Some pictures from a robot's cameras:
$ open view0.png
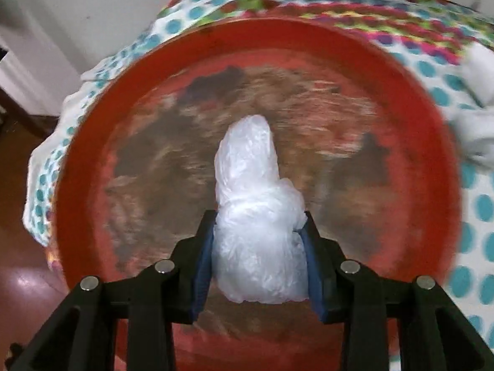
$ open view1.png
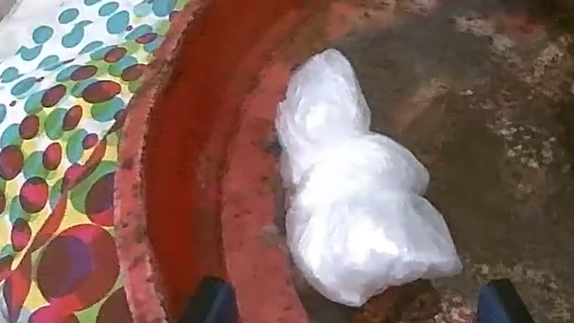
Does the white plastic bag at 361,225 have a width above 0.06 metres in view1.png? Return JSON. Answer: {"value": false}
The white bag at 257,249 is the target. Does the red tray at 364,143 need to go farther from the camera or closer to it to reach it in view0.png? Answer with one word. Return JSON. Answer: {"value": "closer"}
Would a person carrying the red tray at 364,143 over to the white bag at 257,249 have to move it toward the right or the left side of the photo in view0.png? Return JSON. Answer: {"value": "left"}
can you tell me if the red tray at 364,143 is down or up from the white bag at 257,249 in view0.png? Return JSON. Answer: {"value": "up"}
